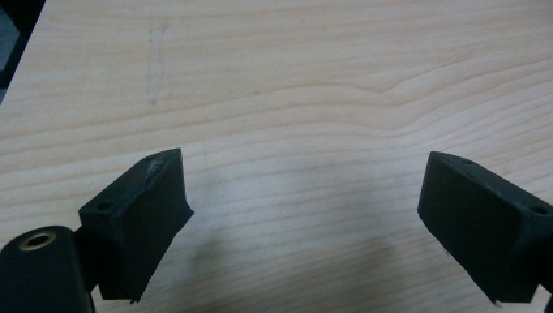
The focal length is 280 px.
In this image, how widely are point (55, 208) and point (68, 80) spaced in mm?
80

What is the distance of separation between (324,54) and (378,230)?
0.348 ft

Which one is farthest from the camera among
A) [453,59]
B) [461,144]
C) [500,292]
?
[453,59]

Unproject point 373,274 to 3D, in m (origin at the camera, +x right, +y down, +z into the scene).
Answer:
(0.035, 0.043, 0.103)

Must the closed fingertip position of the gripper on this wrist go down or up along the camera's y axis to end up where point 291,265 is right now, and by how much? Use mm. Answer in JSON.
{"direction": "down", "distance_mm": 33}

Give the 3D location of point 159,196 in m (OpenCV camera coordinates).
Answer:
(-0.031, 0.010, 0.075)

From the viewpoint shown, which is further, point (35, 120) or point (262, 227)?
point (35, 120)

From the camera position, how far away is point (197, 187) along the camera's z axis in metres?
0.12

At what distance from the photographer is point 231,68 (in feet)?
0.53

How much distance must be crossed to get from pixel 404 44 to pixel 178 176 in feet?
0.51

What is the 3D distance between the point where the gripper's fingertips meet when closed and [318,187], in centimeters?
1.3

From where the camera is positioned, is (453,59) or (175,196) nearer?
(175,196)

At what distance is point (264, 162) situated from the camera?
0.423ft

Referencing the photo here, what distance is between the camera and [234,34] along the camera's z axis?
0.586 feet

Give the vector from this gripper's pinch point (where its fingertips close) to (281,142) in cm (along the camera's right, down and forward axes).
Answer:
(-0.7, -1.4, 2.1)

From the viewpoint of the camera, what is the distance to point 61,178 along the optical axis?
0.13 meters

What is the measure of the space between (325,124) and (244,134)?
40 millimetres

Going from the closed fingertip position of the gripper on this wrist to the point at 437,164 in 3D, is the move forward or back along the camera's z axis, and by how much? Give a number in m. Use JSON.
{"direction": "back", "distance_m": 0.031}

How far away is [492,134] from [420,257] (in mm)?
75

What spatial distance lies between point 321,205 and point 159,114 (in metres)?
0.09

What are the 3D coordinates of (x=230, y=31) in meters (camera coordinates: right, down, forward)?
(-0.030, -0.080, 0.180)

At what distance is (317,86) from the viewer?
153mm

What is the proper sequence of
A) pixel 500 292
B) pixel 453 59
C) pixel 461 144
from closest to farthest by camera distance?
pixel 500 292 → pixel 461 144 → pixel 453 59

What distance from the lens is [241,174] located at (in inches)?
4.95

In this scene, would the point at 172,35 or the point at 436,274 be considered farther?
the point at 172,35

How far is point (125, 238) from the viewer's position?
0.06m

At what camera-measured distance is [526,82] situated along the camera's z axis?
152 millimetres
